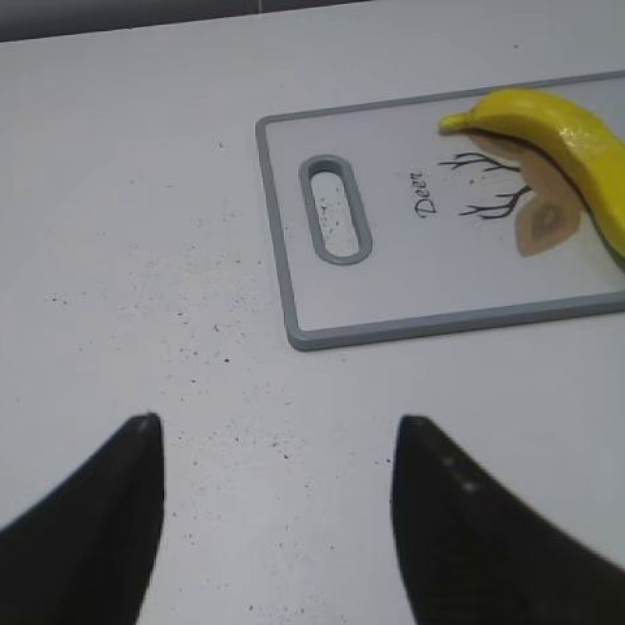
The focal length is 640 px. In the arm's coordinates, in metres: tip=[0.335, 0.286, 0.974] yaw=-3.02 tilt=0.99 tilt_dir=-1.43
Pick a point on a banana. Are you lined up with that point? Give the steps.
Banana: at (539, 117)
Going straight down, the gripper lands: below the image
Gap right in the image ≈ 0.188 m
Gap up in the image ≈ 0.339 m
Image right, in the arm's axes = (cos(yaw), sin(yaw)) = (cos(-3.02), sin(-3.02)) = (-0.993, -0.121)
Image up, in the arm's axes = (-sin(yaw), cos(yaw)) = (0.121, -0.993)
Move = gap right · image right + gap up · image up = 0.188 · (-0.993, -0.121) + 0.339 · (0.121, -0.993) = (-0.146, -0.359) m
Goal = tip + move = (0.335, 0.286) + (-0.146, -0.359) = (0.189, -0.073) m
Length of the move = √((-0.146)² + (-0.359)²) = 0.388 m
Lined up (within 0.02 m)? 0.388 ≥ 0.02, so no
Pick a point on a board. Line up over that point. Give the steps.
Board: at (426, 263)
Going straight down, the gripper lands: below the image
Gap right in the image ≈ 0.098 m
Gap up in the image ≈ 0.226 m
Image right, in the arm's axes = (cos(yaw), sin(yaw)) = (cos(-3.02), sin(-3.02)) = (-0.993, -0.121)
Image up, in the arm's axes = (-sin(yaw), cos(yaw)) = (0.121, -0.993)
Move = gap right · image right + gap up · image up = 0.098 · (-0.993, -0.121) + 0.226 · (0.121, -0.993) = (-0.070, -0.236) m
Goal = tip + move = (0.335, 0.286) + (-0.070, -0.236) = (0.265, 0.050) m
Length of the move = √((-0.070)² + (-0.236)²) = 0.246 m
Already lined up (within 0.02 m)? 0.246 ≥ 0.02, so no
